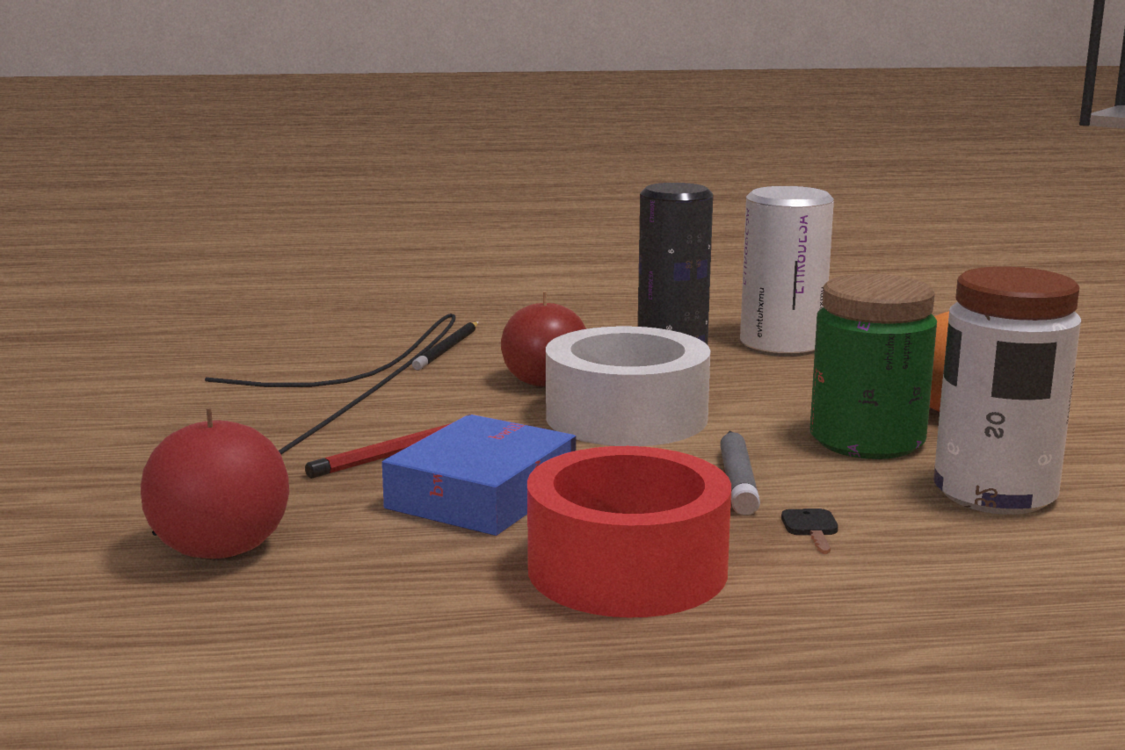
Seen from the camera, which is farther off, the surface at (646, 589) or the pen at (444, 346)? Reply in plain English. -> Given the surface at (646, 589) and the pen at (444, 346), the farther one from the lens is the pen at (444, 346).
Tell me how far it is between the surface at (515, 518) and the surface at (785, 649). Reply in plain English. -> The distance from the surface at (515, 518) to the surface at (785, 649) is 0.187 m.
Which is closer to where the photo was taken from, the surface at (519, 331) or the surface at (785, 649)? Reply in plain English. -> Of the surface at (519, 331) and the surface at (785, 649), the one in front from the camera's view is the surface at (785, 649).
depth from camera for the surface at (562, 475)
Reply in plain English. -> The estimated depth of the surface at (562, 475) from the camera is 0.690 m.
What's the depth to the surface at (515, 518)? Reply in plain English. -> From the viewpoint of this photo, the surface at (515, 518) is 0.739 m away.
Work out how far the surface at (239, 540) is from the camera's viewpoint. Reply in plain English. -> The z-distance from the camera to the surface at (239, 540) is 0.676 m.
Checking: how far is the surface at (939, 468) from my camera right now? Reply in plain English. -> The distance from the camera to the surface at (939, 468) is 0.771 m.
